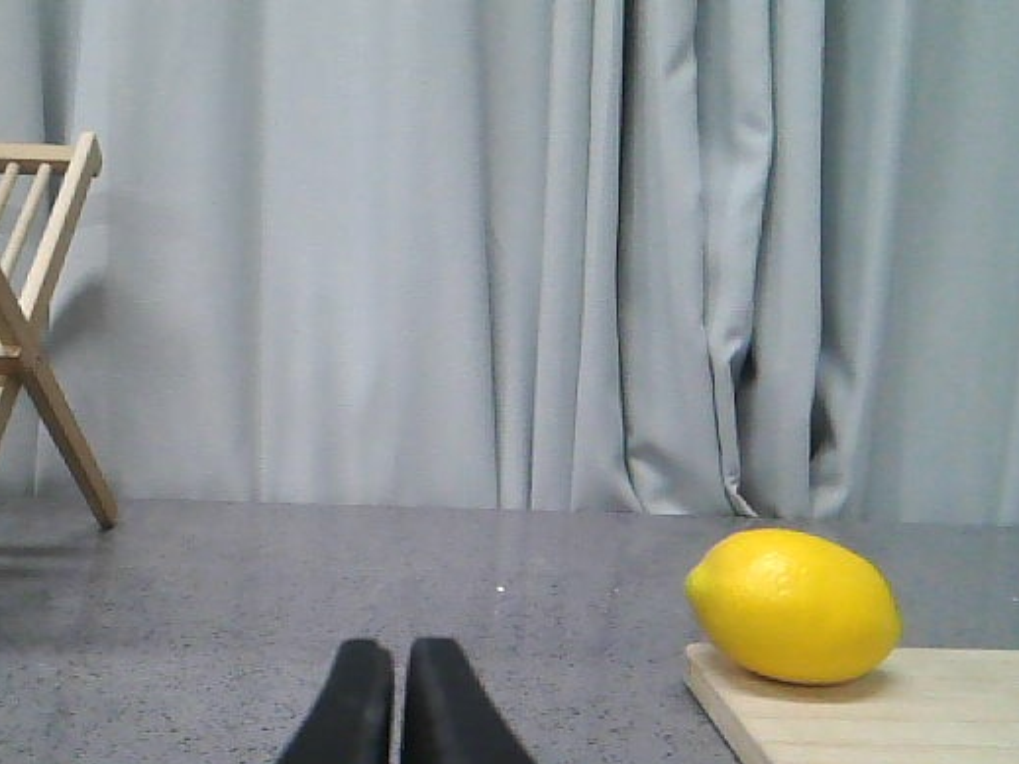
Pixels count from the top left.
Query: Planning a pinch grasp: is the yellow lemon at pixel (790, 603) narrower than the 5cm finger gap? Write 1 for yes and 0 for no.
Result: 0
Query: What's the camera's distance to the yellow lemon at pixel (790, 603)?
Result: Approximately 39.3cm.
